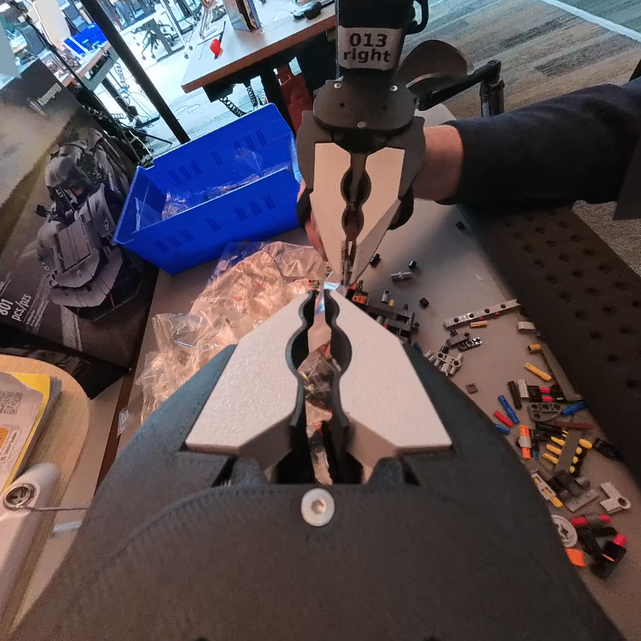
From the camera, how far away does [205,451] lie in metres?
0.06

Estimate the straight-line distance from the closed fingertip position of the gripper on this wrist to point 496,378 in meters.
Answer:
0.21

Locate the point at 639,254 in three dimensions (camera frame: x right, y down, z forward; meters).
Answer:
(1.120, -0.231, 0.944)

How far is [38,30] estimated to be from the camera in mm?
1778

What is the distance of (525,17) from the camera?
74.39 inches

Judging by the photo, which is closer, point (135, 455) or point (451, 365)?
point (135, 455)

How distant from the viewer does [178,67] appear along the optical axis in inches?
150.68

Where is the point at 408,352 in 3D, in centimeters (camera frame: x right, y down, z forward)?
(3.0, 1.1, 9.1)

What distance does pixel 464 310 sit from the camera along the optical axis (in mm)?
298

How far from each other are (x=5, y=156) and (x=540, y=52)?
2611 millimetres

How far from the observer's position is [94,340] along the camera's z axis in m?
0.36

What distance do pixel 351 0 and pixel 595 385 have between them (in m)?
0.32

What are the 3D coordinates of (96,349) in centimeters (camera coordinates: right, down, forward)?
(-29.9, 3.8, 36.0)

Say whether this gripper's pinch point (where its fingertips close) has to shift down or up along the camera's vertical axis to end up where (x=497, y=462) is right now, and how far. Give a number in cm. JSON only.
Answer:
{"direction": "down", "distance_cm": 4.7}

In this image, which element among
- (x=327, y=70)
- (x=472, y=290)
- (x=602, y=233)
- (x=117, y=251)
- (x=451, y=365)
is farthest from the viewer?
(x=327, y=70)

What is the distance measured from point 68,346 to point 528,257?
1.753 feet

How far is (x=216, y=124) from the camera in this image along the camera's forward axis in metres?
2.58

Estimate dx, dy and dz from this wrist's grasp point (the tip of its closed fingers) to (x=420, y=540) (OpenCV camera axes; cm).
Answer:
(1.7, 5.2, -10.7)

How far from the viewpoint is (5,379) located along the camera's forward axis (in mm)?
149

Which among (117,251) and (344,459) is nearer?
(344,459)

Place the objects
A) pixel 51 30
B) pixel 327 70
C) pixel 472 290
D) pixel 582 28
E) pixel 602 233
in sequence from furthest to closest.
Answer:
pixel 51 30, pixel 582 28, pixel 327 70, pixel 602 233, pixel 472 290

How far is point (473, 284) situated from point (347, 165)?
213 millimetres

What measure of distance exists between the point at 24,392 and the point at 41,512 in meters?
0.07

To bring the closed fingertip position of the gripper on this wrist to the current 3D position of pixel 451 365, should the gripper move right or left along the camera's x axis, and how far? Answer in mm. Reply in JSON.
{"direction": "right", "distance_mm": 130}

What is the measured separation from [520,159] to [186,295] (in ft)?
1.57

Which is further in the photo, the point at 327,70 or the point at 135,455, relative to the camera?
the point at 327,70

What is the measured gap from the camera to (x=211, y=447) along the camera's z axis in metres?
0.06
